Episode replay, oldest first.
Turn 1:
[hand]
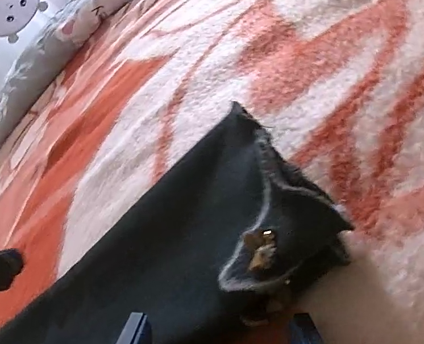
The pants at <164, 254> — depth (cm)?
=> About 17.1 centimetres from the camera.
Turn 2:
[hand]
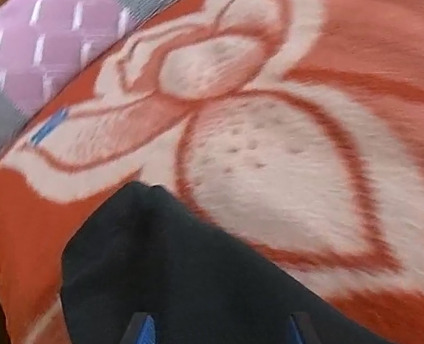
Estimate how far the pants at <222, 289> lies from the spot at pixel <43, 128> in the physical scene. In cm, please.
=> Somewhere around 54.8 centimetres.
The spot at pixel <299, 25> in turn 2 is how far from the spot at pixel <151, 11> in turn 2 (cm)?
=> It comes to 43.1 centimetres.
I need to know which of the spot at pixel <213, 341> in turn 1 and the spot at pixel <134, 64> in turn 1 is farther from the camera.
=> Looks like the spot at pixel <134, 64> in turn 1.
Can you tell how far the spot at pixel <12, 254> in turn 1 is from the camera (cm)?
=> About 21.9 centimetres.
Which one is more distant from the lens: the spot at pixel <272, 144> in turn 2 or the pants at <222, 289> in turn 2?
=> The spot at pixel <272, 144> in turn 2 lies farther out.
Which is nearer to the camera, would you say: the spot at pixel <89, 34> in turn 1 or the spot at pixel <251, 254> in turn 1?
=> The spot at pixel <251, 254> in turn 1, by the look of it.
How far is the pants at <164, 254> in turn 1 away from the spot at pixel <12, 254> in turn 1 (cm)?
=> Somewhere around 13.1 centimetres.
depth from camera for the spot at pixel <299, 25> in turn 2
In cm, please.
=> Estimated at 41.1 centimetres.
